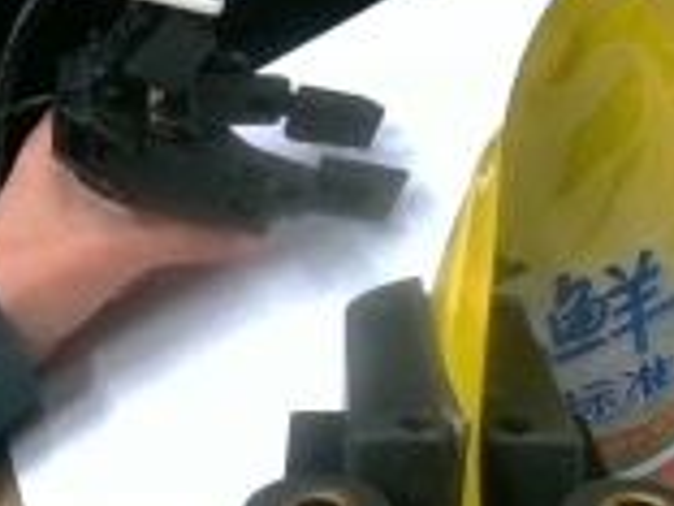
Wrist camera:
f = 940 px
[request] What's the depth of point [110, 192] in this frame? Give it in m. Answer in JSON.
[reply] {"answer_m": 0.351}
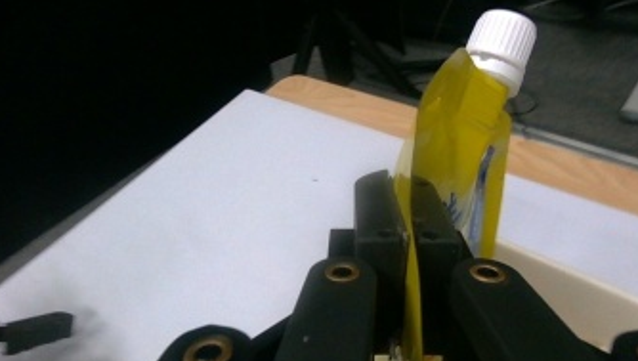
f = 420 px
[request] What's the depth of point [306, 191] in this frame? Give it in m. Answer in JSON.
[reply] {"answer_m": 0.383}
